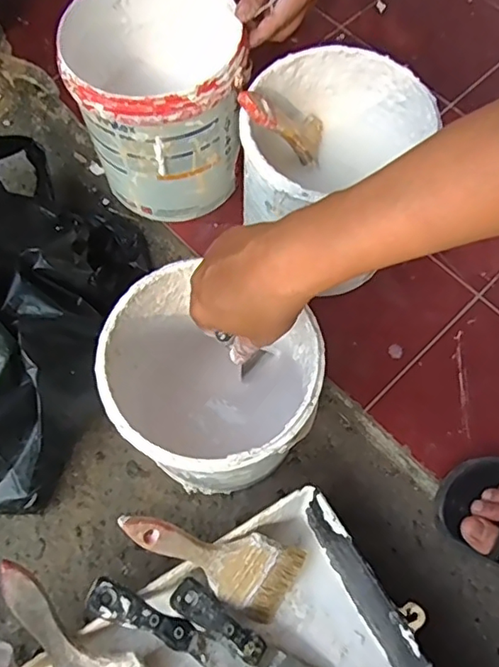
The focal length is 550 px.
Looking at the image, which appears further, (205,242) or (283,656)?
(205,242)

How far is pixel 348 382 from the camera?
59.4 centimetres

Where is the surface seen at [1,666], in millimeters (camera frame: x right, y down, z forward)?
(-182, 245, 398)

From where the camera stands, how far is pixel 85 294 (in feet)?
1.87

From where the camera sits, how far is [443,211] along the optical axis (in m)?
0.29

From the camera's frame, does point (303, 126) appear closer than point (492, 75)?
Yes

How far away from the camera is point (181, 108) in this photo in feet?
1.68

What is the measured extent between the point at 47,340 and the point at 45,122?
40.6 centimetres

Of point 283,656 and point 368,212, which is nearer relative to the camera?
point 368,212

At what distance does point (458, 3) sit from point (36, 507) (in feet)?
2.97

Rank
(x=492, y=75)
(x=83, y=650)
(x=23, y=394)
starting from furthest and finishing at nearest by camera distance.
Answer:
(x=492, y=75) → (x=23, y=394) → (x=83, y=650)

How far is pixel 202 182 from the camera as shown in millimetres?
634

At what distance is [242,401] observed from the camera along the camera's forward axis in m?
0.60

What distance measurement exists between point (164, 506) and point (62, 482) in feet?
0.37

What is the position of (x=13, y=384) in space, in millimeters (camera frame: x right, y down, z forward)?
(-223, 48, 518)

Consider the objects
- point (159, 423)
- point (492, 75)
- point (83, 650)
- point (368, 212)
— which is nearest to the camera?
point (368, 212)

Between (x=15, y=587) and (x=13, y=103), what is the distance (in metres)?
0.66

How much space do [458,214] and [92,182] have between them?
57.6 centimetres

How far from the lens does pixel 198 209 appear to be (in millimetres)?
665

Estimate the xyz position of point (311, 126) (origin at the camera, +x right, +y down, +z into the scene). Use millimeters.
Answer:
(65, -216, 580)

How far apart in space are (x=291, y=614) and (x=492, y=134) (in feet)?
1.53

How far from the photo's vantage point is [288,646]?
0.53 m

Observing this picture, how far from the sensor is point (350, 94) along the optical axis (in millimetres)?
589
